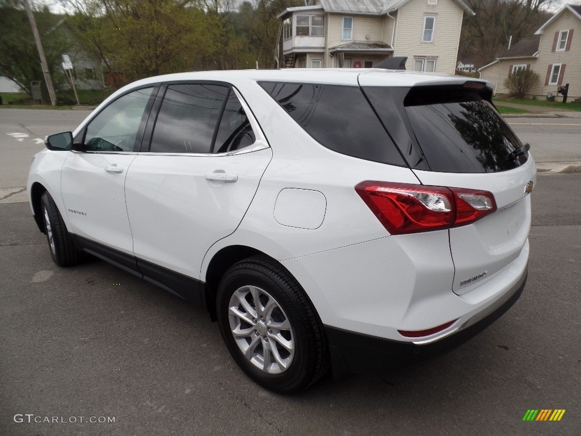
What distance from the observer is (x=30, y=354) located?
277 centimetres

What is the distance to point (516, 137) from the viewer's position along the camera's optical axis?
8.27 feet

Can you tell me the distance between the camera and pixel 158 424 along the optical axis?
220 centimetres

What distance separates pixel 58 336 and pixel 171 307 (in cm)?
81

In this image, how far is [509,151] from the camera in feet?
7.38

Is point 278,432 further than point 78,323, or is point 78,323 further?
point 78,323

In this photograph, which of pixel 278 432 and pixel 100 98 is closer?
pixel 278 432

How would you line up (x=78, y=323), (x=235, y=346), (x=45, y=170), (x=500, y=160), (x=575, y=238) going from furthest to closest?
(x=575, y=238) → (x=45, y=170) → (x=78, y=323) → (x=235, y=346) → (x=500, y=160)

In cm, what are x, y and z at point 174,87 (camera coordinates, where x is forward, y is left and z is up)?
(291, 80, 90)

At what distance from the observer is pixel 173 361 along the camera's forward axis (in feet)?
8.90

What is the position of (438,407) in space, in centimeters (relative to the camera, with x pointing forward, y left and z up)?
(231, -81, -104)

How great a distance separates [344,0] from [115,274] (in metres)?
34.1

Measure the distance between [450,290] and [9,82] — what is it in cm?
5942

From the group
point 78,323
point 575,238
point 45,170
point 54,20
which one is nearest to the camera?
point 78,323

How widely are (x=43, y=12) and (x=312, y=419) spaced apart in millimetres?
34512

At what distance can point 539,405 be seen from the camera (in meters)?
2.31

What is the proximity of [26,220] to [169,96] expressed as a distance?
376 cm

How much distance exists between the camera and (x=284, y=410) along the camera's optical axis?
229 centimetres

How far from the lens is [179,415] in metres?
2.26

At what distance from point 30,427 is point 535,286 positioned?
3.81 meters

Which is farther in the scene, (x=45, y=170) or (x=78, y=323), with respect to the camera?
(x=45, y=170)

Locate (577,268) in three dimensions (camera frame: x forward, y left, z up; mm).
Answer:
(4020, -2726, -483)

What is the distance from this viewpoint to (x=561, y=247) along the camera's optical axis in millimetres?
4535
